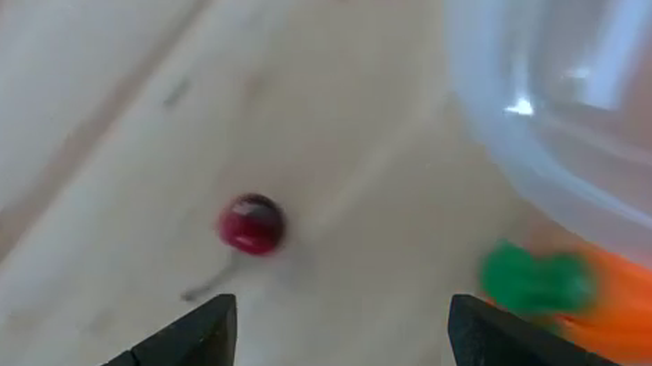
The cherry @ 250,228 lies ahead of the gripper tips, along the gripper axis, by 2.2 in.
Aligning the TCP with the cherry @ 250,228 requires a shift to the left.
